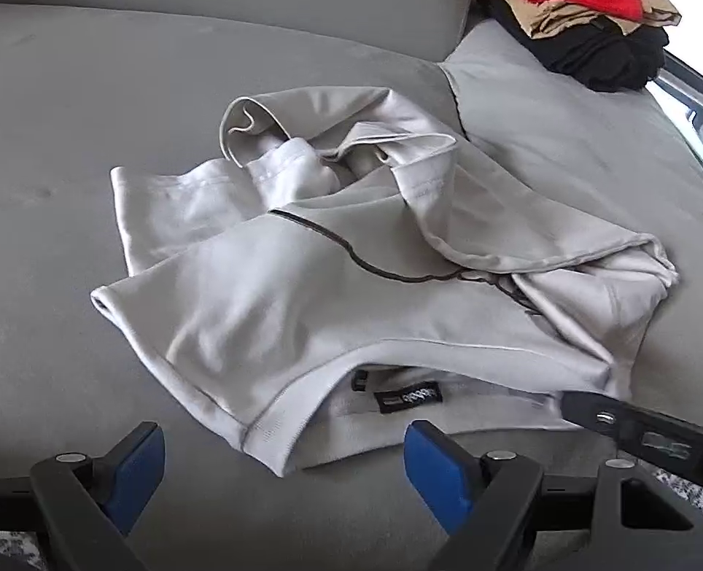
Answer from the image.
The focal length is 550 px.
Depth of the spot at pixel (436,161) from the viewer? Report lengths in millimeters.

346 mm

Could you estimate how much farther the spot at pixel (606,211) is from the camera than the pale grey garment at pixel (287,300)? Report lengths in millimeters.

191 mm

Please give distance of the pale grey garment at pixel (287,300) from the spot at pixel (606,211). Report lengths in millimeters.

341 mm

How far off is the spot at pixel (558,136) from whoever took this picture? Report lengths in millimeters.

535 mm

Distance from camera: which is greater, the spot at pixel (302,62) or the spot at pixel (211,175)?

the spot at pixel (302,62)

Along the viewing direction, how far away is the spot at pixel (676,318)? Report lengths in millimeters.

389 mm

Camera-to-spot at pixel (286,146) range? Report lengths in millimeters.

386 mm

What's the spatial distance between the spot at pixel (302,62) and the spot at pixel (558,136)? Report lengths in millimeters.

284 mm

